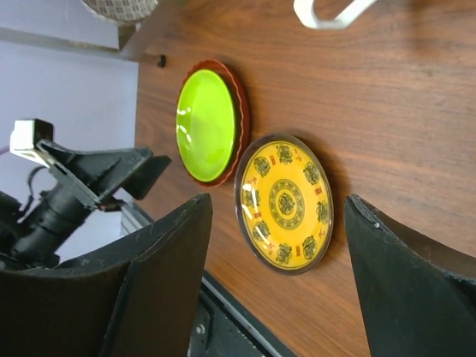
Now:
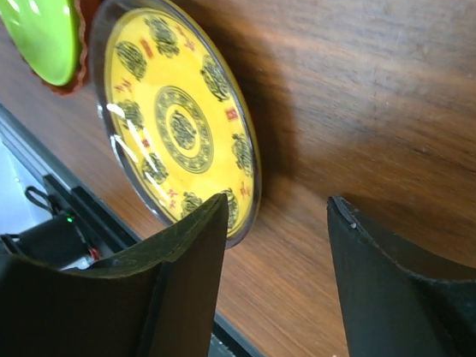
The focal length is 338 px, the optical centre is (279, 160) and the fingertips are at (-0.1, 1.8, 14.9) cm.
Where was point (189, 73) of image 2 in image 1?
[296, 171]
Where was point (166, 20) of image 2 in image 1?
[288, 146]
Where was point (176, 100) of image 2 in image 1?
[285, 186]
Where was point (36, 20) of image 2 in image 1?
[199, 147]
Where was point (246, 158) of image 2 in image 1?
[324, 214]
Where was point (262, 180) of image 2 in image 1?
[333, 226]
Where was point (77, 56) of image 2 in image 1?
[229, 164]
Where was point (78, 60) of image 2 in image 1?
[229, 166]
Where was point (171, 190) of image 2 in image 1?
[270, 244]
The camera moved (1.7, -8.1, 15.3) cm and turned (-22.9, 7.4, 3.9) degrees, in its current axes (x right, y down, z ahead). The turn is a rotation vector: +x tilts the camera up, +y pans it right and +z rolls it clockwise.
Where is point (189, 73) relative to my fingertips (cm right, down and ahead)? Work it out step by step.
Match in image 1: (296, 171)
Lens distortion: small
Corrected for the turn = (296, 171) rotated by (22.9, -7.4, -3.9) degrees = (247, 30)
Shift in x = 247 - 189 = 58 px
Pixels from centre = 247 - 279 = -32 px
Depth = (focal length * move right - pixels from centre * move ahead) / shift = (338 * 1.7 - (-32) * 15.3) / 58 = (574.6 - (-489.6)) / 58 = 1064.2 / 58 = 18.3 cm
Right of the camera = (x - centre x) * depth / focal length = (189 - 279) * 18.3 / 338 = -4.9 cm
Down from the camera = (y - centre y) * depth / focal length = (73 - 160) * 18.3 / 338 = -4.7 cm
Offset = (right, down, depth) - fingertips = (-4.9, -4.7, 18.3) - (-0.1, 1.8, 14.9) = (-4.8, -6.5, 3.4) cm
Between the fingers? no
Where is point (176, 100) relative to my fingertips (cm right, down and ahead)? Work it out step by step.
Match in image 1: (285, 186)
Lens distortion: small
Corrected for the turn = (285, 186) rotated by (22.9, -7.4, -3.9) degrees = (237, 48)
Shift in x = 237 - 176 = 61 px
Pixels from centre = 237 - 279 = -42 px
Depth = (focal length * move right - pixels from centre * move ahead) / shift = (338 * 1.7 - (-42) * 15.3) / 61 = (574.6 - (-642.6)) / 61 = 1217.2 / 61 = 20.0 cm
Right of the camera = (x - centre x) * depth / focal length = (176 - 279) * 20.0 / 338 = -6.1 cm
Down from the camera = (y - centre y) * depth / focal length = (100 - 160) * 20.0 / 338 = -3.6 cm
Offset = (right, down, depth) - fingertips = (-6.1, -3.6, 20.0) - (-0.1, 1.8, 14.9) = (-6.0, -5.4, 5.1) cm
Between the fingers? no
